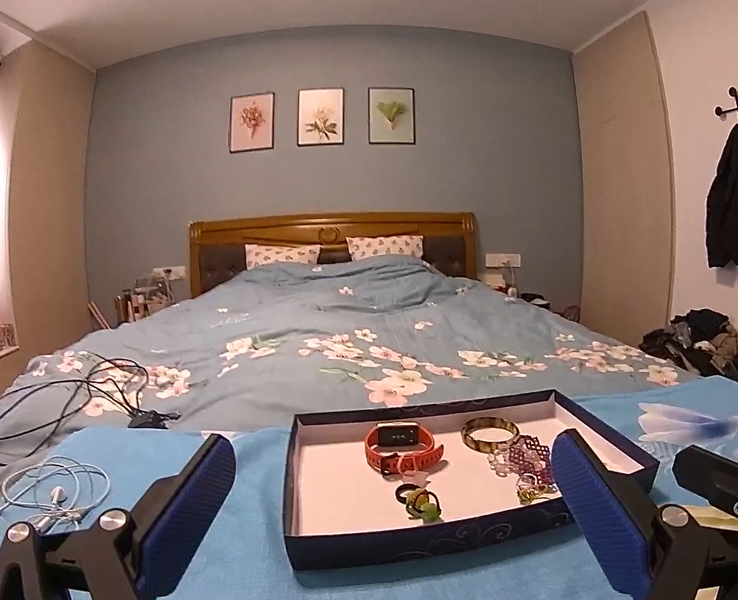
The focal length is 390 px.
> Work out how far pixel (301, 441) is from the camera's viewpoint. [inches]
about 14.9 inches
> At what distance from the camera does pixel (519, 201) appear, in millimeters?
about 2456 millimeters
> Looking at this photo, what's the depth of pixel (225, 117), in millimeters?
about 2280 millimeters
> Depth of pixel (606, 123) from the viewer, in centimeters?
about 207.1 centimeters
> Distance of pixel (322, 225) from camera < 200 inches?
yes
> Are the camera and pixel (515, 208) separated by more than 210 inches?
no
